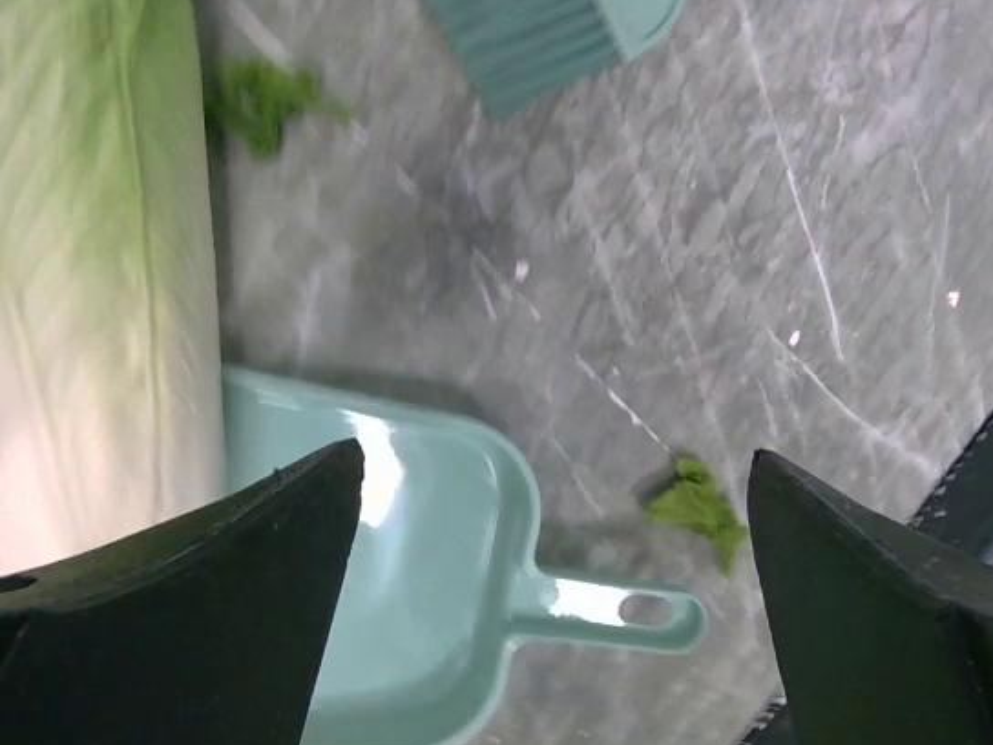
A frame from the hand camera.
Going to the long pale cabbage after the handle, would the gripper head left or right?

left

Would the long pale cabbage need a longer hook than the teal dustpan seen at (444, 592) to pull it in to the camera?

no

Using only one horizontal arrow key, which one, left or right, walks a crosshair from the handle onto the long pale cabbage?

left

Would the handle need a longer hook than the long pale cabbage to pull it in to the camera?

yes

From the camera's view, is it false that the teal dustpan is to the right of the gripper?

yes

